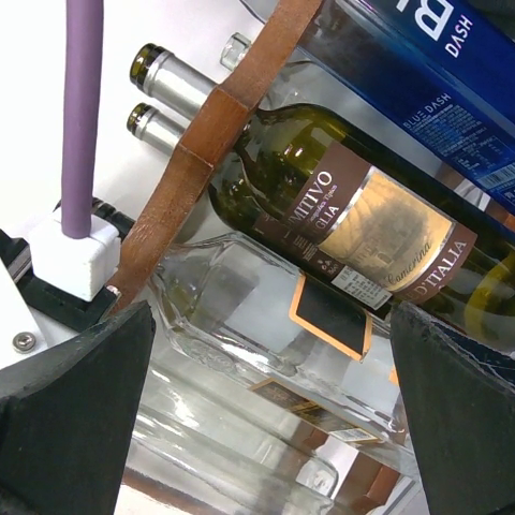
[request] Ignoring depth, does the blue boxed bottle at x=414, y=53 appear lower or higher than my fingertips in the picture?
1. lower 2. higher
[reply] 2.
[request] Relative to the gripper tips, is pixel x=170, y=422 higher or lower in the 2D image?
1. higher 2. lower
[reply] 2.
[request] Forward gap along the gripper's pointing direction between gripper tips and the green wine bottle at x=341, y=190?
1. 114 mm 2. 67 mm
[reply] 1.
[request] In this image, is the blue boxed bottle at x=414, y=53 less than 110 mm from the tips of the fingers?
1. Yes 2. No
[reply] 2.
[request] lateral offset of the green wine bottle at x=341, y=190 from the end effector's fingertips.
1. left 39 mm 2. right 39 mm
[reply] 2.
